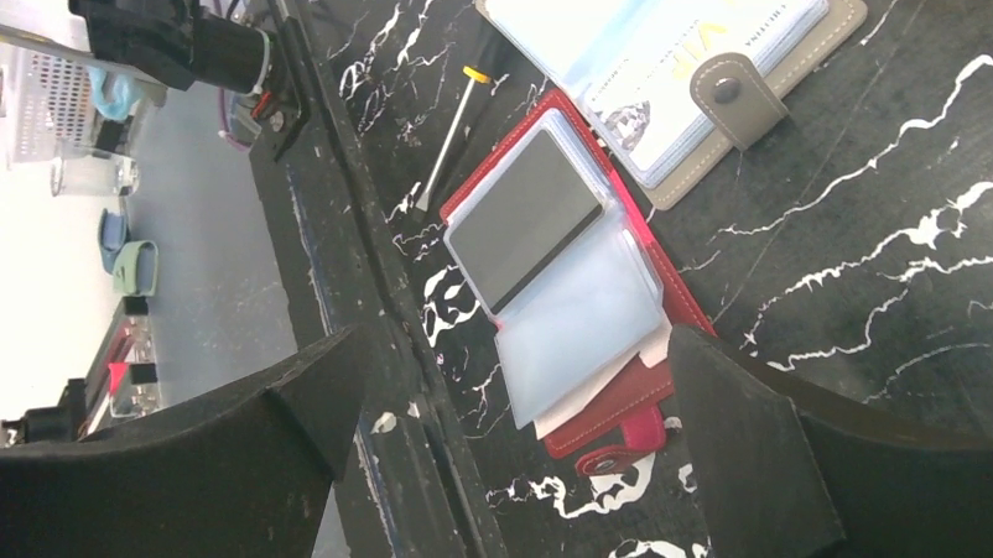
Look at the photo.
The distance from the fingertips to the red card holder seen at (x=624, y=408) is 4.4 inches.
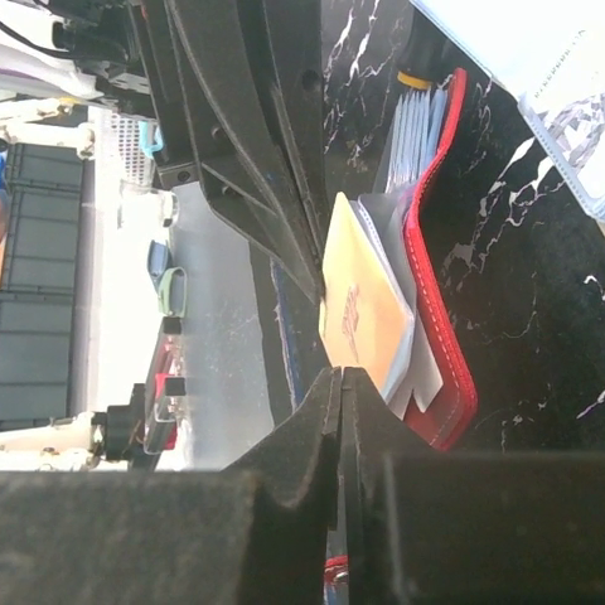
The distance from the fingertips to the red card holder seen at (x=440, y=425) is 1.5 inches.
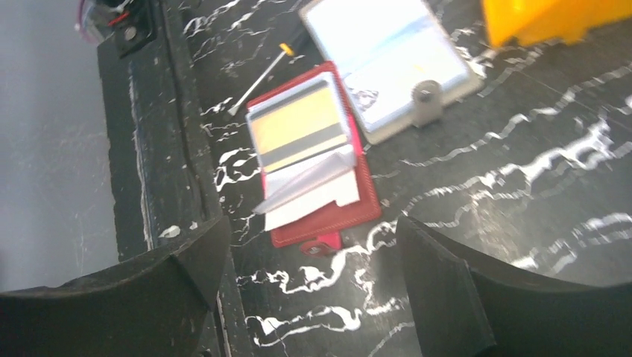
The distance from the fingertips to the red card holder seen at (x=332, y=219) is 5.4 inches.
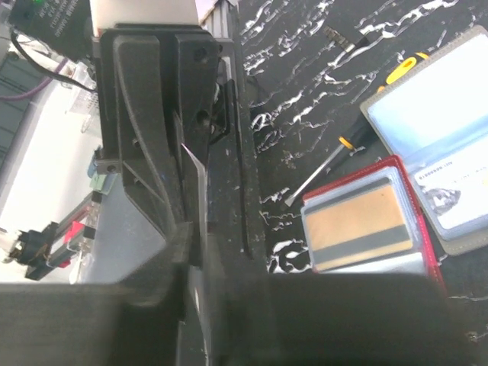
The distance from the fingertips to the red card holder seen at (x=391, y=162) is 8.9 inches.
